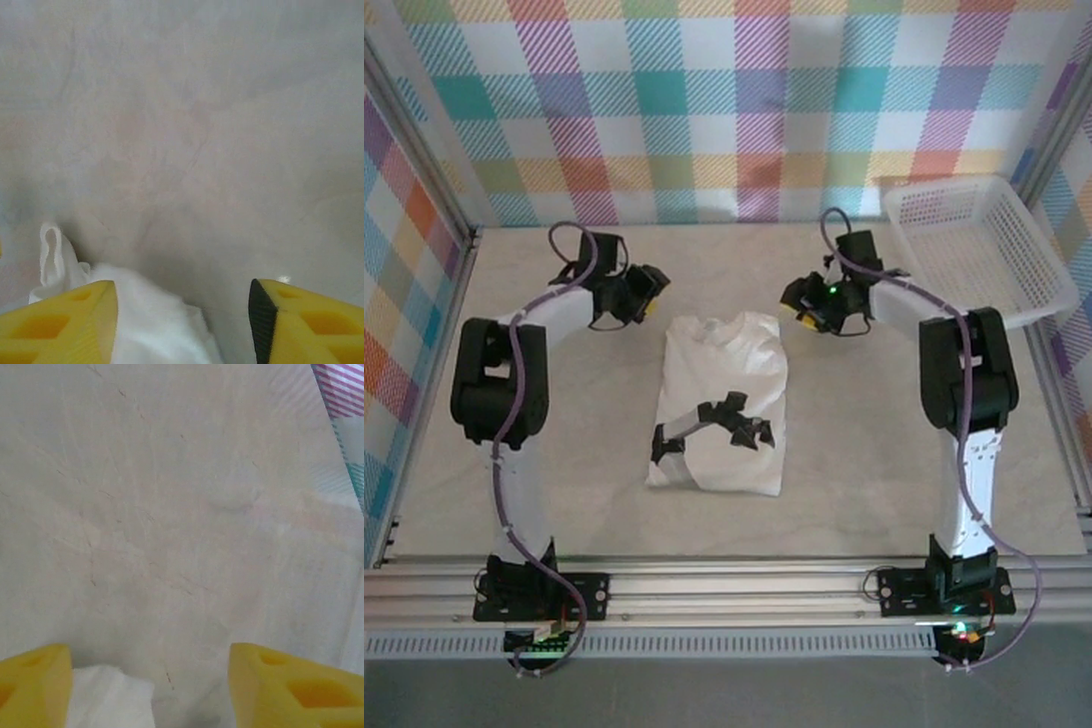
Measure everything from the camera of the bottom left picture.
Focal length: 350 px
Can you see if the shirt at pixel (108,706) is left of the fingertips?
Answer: yep
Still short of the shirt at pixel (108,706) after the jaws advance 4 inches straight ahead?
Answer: nope
